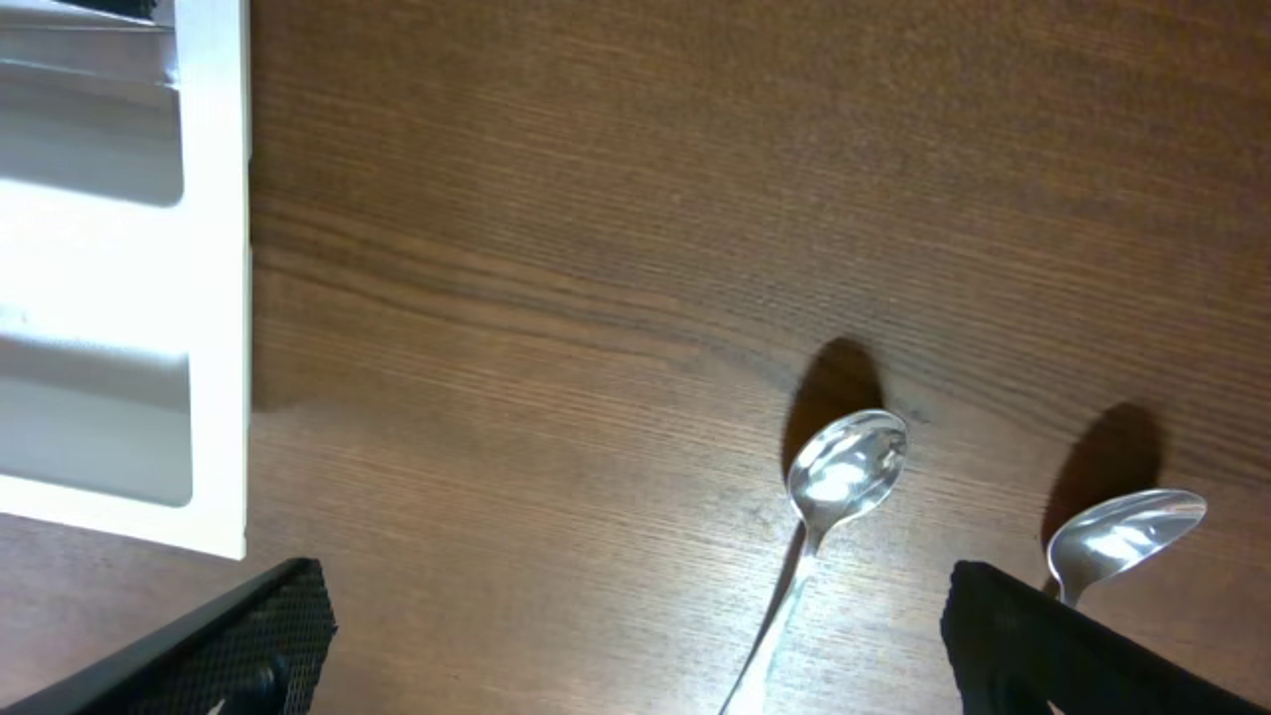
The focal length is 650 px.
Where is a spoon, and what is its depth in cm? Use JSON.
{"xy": [1127, 527], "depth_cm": 23.9}
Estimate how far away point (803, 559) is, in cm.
27.1
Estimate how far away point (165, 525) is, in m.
0.217
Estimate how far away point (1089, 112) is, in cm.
21.0
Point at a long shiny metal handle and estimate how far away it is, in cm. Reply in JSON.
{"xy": [775, 632], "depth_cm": 28.7}
